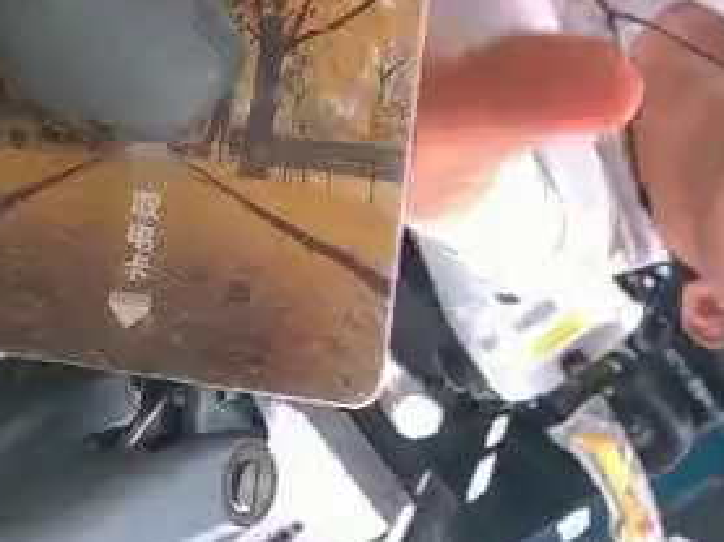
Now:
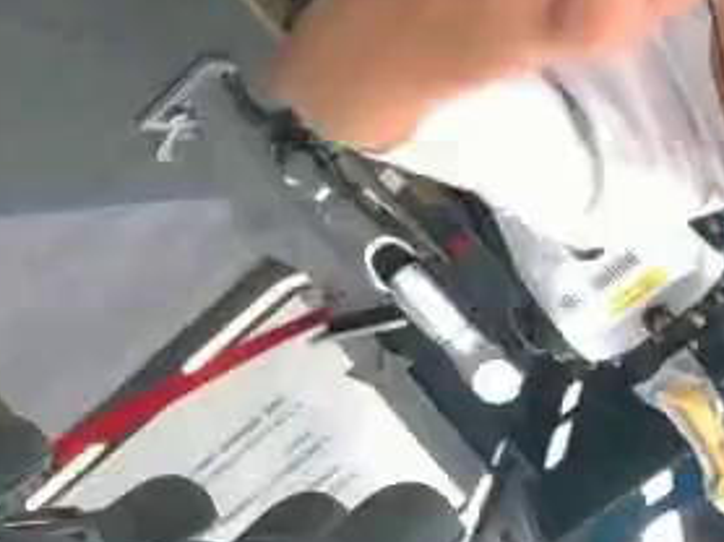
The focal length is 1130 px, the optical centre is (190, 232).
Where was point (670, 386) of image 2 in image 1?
[582, 431]
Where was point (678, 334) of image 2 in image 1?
[594, 379]
